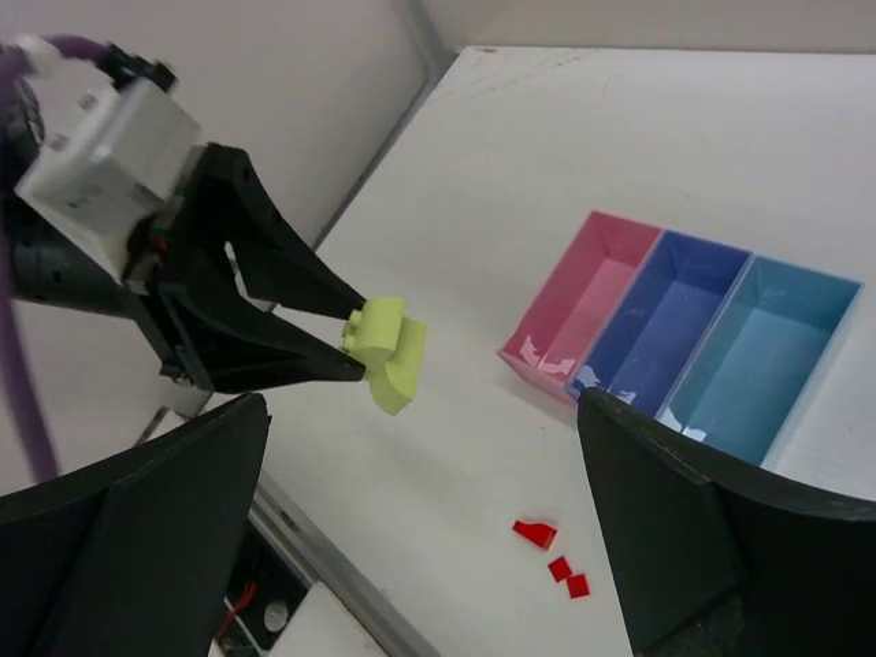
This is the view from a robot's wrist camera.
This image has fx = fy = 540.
Decreasing the gripper's distance from the pink bin located at <594, 273> requires a lateral move to the right.
Moving the blue bin located at <749, 370> over to the pink bin located at <594, 273> requires a horizontal shift in the frame to the left.
